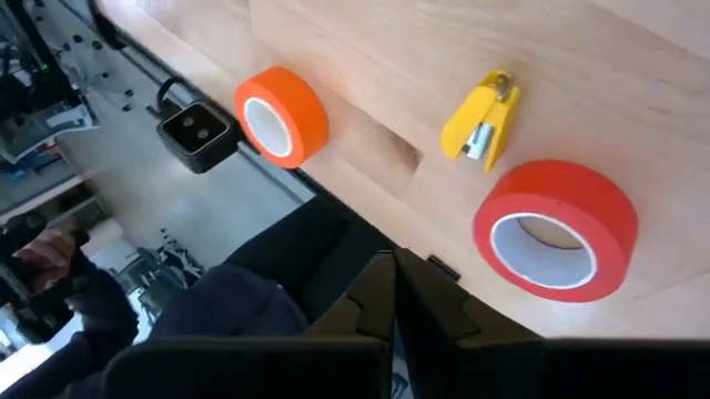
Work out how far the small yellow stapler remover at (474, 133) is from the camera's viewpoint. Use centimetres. The range from the camera to the small yellow stapler remover at (474, 133) is 14.7 centimetres.
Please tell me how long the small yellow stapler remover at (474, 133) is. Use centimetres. The real-world length of the small yellow stapler remover at (474, 133) comes to approximately 3.5 centimetres.
